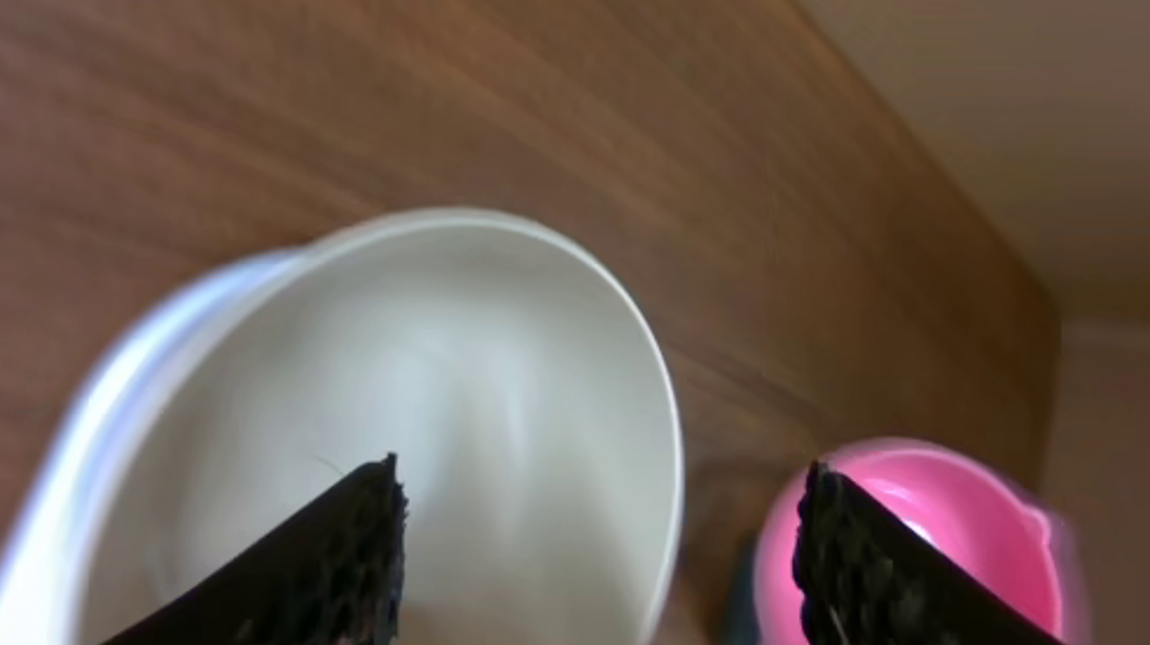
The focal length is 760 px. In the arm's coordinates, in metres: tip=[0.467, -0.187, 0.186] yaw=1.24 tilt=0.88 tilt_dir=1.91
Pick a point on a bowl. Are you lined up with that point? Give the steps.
Bowl: at (438, 342)
Spot straight below the gripper: (224, 374)
Error right in the image: about 0.066 m
Error up in the image: about 0.005 m
Image right, in the arm's axes = (cos(yaw), sin(yaw)) = (cos(1.24), sin(1.24)) = (0.325, 0.946)
Image up, in the arm's axes = (-sin(yaw), cos(yaw)) = (-0.946, 0.325)
Move = error right * image right + error up * image up = 0.066 * (0.325, 0.946) + 0.005 * (-0.946, 0.325) = (0.017, 0.064) m
Target = tip + move = (0.467, -0.187) + (0.017, 0.064) = (0.484, -0.123) m
Distance to move = sqrt(0.017^2 + 0.064^2) = 0.066 m
Lined up (within 0.02 m)? 0.066 >= 0.02, so no
